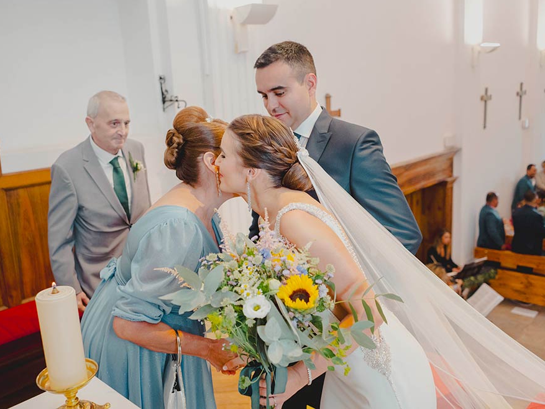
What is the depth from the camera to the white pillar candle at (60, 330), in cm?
105.7
